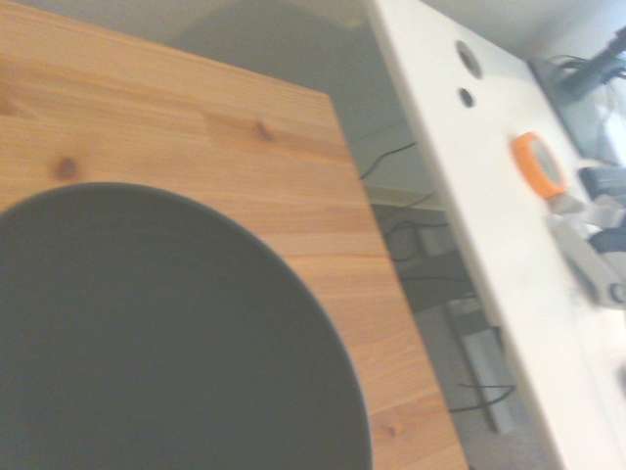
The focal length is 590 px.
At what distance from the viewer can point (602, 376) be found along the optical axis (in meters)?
0.762

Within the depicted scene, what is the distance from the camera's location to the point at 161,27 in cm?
87.3

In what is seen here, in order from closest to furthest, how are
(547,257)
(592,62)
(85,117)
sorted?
(85,117)
(547,257)
(592,62)

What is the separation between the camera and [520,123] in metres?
0.954

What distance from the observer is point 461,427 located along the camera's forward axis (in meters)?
1.681

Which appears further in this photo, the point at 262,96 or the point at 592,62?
the point at 592,62

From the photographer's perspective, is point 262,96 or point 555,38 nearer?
point 262,96

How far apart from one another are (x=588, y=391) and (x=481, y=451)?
3.524ft

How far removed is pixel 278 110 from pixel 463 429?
1.389 meters

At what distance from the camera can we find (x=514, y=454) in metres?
1.786

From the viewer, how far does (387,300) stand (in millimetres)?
550

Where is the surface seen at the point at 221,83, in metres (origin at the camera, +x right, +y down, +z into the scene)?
(-0.075, -0.134, 0.503)

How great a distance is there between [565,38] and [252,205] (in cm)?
111.7

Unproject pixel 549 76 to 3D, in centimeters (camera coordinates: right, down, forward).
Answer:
(46.2, -32.0, 115.7)

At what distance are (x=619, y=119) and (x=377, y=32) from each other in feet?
3.408

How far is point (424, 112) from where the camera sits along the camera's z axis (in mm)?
722

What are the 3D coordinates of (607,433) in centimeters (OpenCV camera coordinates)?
(35.2, 22.7, 70.6)

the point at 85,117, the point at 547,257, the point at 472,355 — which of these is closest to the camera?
the point at 85,117

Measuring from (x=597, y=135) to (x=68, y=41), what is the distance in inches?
43.58

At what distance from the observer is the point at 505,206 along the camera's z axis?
77.4 centimetres

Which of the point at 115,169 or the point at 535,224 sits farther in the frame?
the point at 535,224

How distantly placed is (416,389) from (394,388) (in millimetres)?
29

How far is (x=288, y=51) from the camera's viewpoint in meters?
1.026
